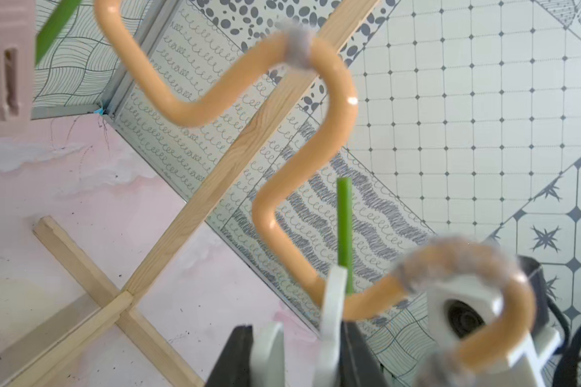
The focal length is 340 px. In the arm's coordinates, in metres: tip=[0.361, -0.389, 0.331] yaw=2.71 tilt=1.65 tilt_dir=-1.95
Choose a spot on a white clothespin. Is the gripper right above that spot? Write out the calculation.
White clothespin: pixel (331, 307)
Going straight down, the gripper lands at: (293, 343)
Error right in the image ≈ -0.002 m
Error up in the image ≈ -0.003 m
Image right, in the arm's axes = (cos(yaw), sin(yaw)) = (cos(2.71), sin(2.71)) = (-0.908, 0.418)
Image up, in the arm's axes = (-sin(yaw), cos(yaw)) = (-0.418, -0.908)
Move = error right × image right + error up × image up = -0.002 × (-0.908, 0.418) + (-0.003) × (-0.418, -0.908) = (0.003, 0.002) m
Target = tip + move = (0.361, -0.389) + (0.003, 0.002) = (0.364, -0.387) m
Length of the move = √(0.003² + 0.002²) = 0.004 m
Lined up (within 0.02 m)? 0.004 < 0.02, so yes
